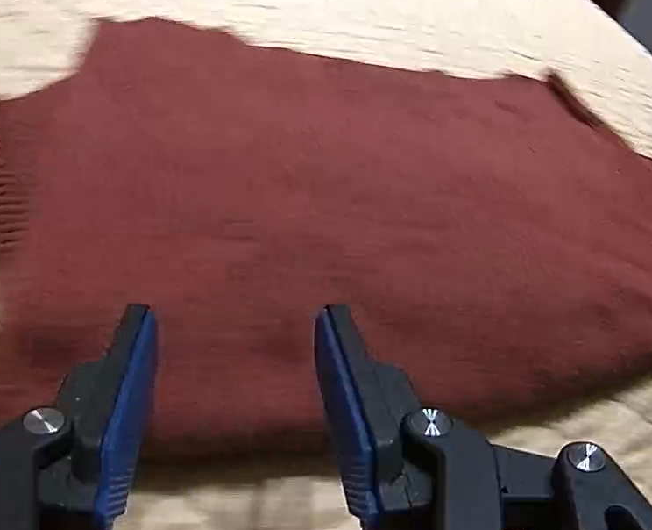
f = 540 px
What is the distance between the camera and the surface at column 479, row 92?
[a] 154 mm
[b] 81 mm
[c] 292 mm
[c]
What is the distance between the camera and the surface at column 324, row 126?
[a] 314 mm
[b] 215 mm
[b]
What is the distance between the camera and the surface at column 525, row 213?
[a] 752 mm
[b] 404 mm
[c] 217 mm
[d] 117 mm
[c]
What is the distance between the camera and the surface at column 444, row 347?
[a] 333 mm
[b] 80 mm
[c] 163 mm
[c]
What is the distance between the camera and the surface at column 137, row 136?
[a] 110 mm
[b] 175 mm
[b]
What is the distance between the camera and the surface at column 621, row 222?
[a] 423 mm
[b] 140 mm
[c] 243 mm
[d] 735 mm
[c]
